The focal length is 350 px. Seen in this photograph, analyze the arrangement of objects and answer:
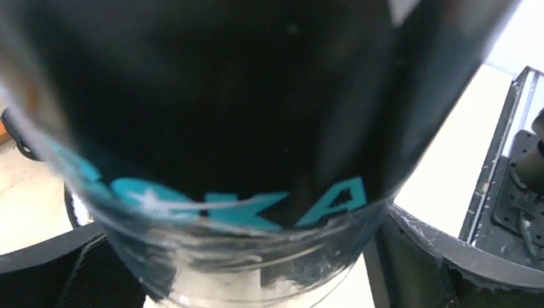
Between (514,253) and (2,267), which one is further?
(514,253)

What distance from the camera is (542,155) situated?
0.431m

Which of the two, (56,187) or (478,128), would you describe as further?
(478,128)

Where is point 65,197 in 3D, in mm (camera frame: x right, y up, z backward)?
(-210, -44, -369)

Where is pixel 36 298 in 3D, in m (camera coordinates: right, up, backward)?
(-0.046, -0.028, -0.072)

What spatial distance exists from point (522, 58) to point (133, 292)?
78.4 centimetres

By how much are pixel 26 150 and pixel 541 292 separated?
45.0cm

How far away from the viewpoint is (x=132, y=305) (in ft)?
0.378

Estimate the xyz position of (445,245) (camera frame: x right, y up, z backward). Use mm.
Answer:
(45, -24, -90)

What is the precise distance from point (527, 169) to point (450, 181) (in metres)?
0.098

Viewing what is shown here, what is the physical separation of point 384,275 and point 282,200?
3.35 inches

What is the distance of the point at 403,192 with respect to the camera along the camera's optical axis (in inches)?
18.17

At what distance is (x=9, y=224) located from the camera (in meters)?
0.392

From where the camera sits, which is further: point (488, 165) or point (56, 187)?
point (488, 165)

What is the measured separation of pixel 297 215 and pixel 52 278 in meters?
0.055

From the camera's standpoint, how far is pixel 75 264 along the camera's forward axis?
0.084 m

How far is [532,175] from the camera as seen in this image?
17.58 inches

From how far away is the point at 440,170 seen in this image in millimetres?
489

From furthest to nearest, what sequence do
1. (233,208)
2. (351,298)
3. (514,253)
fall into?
(514,253)
(351,298)
(233,208)

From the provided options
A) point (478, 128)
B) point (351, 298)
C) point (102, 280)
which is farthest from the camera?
point (478, 128)

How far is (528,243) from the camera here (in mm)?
417

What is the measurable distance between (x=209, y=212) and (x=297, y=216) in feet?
0.050

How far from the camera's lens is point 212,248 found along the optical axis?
65mm
